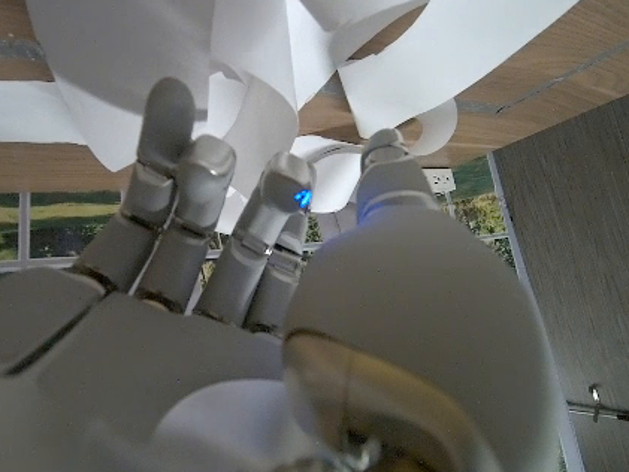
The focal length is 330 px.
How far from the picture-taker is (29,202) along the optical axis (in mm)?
369

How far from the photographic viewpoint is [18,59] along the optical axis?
0.614 feet

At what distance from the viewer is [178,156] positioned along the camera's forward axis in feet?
0.33

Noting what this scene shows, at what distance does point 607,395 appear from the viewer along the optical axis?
181.1cm

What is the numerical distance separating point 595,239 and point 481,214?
125.0 centimetres

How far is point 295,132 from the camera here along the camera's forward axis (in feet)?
0.66

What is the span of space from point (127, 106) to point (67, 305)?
14.8 cm

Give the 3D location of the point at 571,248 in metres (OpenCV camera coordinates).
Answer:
(1.232, 0.059, 1.879)

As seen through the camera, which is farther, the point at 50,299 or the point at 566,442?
the point at 566,442

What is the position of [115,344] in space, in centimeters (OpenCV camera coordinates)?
(-3.8, 1.9, 5.8)

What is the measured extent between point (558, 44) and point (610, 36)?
65 millimetres

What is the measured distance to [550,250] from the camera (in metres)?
1.93

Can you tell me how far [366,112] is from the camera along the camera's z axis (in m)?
0.31

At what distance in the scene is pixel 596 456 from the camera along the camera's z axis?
1.85m

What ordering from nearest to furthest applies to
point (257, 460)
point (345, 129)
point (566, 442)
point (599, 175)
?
point (257, 460) → point (345, 129) → point (566, 442) → point (599, 175)

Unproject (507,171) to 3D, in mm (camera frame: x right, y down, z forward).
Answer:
(1038, -333, 2059)

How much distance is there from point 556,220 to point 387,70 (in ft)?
6.63

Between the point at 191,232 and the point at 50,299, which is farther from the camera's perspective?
the point at 191,232

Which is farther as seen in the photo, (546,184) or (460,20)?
(546,184)

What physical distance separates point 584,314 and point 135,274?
2.23 metres

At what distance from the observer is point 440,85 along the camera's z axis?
253 mm

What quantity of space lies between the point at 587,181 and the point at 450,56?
6.549 feet

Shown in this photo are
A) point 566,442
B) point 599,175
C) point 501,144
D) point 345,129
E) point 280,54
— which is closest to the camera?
point 280,54
